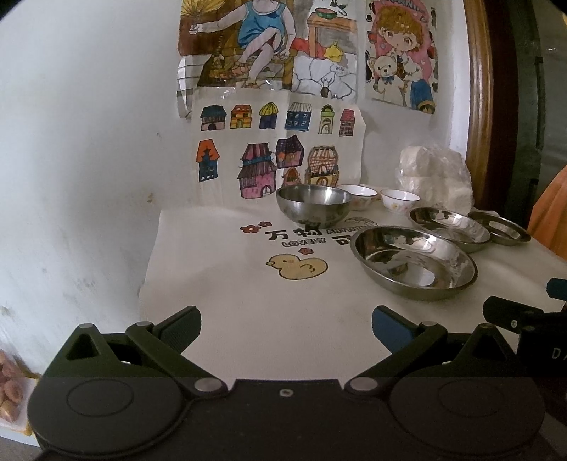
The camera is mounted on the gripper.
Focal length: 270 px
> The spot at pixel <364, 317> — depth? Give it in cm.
23.4 centimetres
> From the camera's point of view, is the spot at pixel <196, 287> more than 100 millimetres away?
yes
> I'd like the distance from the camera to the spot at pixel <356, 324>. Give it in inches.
8.9 inches
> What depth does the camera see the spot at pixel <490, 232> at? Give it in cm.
40.1 centimetres
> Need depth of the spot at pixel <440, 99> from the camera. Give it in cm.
57.5 centimetres
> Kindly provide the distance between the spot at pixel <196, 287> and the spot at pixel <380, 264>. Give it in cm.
21.3 centimetres
